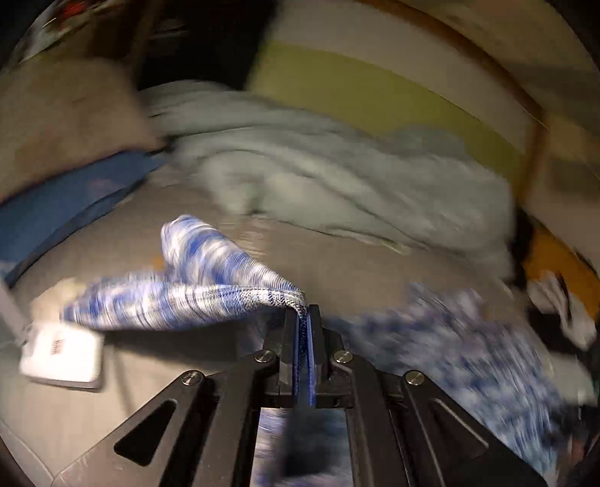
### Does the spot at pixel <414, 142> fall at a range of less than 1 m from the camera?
Yep

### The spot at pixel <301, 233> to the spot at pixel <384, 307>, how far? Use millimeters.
Looks like 237 mm.

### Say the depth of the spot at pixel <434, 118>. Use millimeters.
Roughly 744 mm.

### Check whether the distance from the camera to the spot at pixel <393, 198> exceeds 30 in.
Nope

